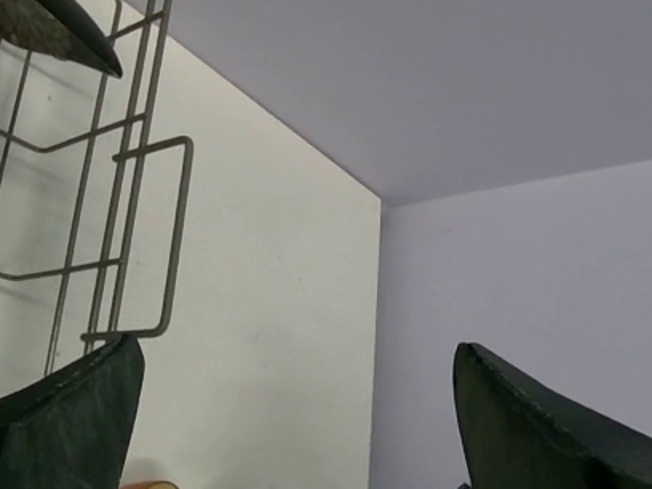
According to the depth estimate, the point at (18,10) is 430 millimetres from the camera.
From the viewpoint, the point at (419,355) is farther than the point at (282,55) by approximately 283 millimetres.
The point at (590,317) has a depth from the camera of 884 millimetres.
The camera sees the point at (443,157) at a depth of 936 millimetres.
